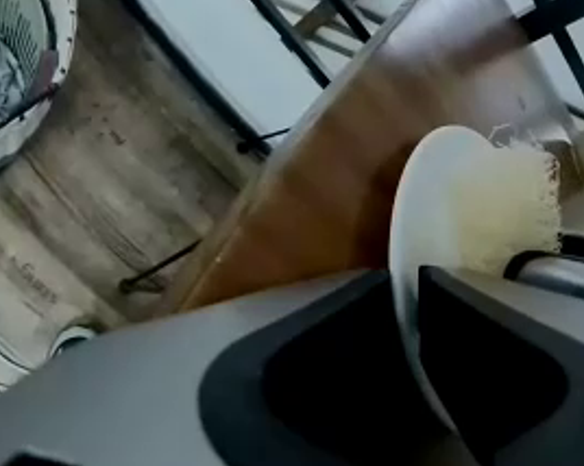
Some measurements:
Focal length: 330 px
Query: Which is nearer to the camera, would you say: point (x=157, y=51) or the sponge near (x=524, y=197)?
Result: The sponge near (x=524, y=197)
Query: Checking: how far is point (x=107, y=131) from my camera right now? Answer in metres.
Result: 0.751 m
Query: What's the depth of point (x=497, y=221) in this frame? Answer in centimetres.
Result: 9.0 cm
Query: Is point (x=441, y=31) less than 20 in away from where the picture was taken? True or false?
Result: True
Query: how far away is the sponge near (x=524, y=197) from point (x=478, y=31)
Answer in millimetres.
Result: 240 mm
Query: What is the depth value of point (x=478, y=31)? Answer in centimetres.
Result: 22.3 cm
